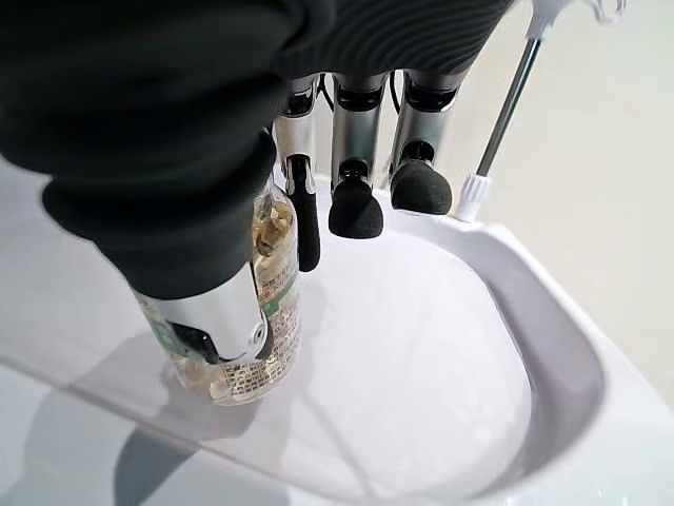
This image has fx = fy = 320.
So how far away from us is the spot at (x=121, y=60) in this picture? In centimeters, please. 4.3 centimeters
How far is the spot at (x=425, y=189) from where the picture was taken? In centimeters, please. 10.9 centimeters
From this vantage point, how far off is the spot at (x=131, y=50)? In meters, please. 0.043 meters
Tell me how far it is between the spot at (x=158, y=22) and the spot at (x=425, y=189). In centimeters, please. 8.7 centimeters
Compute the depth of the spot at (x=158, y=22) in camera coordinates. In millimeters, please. 42 millimeters
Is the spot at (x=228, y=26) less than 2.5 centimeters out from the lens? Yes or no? No
